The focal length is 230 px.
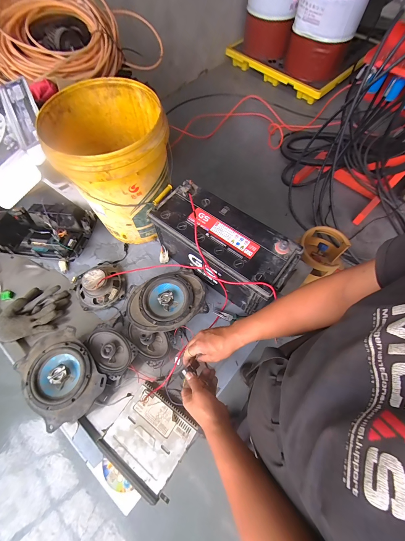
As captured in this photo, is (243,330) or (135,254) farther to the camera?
(135,254)

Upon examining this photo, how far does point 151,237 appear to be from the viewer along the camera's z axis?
807mm

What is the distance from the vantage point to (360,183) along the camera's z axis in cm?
126.4

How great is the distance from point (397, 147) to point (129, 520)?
2271mm

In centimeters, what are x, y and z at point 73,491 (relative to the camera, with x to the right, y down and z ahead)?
(-69.1, 118.6, 118.6)

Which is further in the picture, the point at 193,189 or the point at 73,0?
the point at 73,0

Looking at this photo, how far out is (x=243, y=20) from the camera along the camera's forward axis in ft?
4.040

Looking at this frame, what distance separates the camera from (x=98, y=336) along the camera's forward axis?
650mm

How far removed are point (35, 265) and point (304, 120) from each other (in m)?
1.566

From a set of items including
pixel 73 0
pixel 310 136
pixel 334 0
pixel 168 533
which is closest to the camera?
pixel 334 0

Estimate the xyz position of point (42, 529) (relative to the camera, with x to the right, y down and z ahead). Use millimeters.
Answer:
(-817, 1323, 1124)

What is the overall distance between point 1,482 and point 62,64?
1.992 meters

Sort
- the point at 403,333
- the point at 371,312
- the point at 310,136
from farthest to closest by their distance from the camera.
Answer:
1. the point at 310,136
2. the point at 371,312
3. the point at 403,333

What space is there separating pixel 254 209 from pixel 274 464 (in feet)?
4.728

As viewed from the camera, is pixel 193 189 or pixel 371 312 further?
pixel 193 189

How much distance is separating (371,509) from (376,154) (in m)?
1.533

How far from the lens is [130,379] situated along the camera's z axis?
655mm

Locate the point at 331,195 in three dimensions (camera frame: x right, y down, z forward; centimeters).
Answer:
(75.8, -43.5, 136.5)

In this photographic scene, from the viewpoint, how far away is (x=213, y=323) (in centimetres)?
68.7

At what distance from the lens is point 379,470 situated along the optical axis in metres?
0.174

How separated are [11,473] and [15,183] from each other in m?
1.506

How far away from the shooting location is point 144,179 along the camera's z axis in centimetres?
59.6

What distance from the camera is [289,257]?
553mm
